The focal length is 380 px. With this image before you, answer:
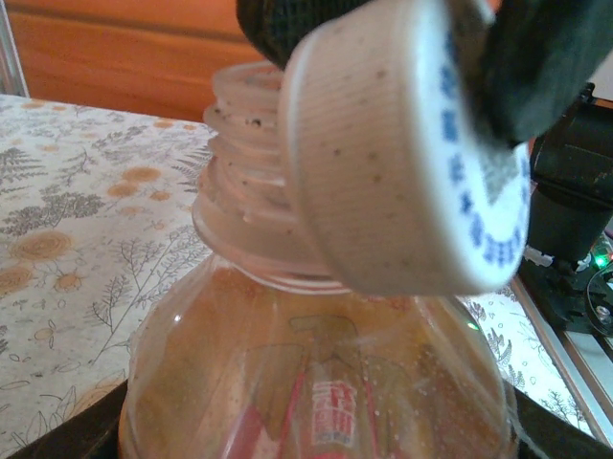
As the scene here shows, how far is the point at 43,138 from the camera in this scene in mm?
466

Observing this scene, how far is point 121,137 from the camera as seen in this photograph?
1.642ft

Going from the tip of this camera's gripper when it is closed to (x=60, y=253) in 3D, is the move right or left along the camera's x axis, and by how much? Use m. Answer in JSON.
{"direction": "left", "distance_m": 0.192}

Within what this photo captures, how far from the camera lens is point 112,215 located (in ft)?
1.111

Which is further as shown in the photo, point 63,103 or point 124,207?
point 63,103

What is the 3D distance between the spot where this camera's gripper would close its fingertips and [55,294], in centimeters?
23.3

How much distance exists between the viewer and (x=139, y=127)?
0.536 metres

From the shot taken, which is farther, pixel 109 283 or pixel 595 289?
pixel 595 289

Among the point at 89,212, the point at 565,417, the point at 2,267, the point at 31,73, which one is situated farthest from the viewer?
the point at 31,73

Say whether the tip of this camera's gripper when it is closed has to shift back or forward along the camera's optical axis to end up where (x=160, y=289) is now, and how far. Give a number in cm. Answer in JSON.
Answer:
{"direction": "forward", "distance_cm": 17.2}

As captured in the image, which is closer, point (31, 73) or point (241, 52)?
point (241, 52)

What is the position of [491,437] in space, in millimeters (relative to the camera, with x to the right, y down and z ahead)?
(31, 35, 62)

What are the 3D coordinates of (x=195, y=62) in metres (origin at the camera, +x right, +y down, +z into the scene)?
(-0.175, -0.262, 0.585)

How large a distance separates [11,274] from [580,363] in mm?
400

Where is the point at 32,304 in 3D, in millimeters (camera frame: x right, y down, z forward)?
(-179, 49, 241)

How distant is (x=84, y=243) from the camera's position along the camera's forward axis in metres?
0.300

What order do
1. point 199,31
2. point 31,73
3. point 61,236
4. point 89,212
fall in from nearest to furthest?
point 61,236, point 89,212, point 199,31, point 31,73

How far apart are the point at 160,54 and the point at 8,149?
26.7cm

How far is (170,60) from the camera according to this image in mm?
588

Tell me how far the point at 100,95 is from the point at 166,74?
13.0 cm

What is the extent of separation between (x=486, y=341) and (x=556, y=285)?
118mm

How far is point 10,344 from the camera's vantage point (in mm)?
214

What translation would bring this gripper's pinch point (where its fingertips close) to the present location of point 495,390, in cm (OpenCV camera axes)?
(3.1, -0.5, -3.1)

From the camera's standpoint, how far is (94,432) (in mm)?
54

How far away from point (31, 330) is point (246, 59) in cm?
48.1

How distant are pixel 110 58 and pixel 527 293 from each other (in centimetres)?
66.5

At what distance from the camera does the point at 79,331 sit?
228 mm
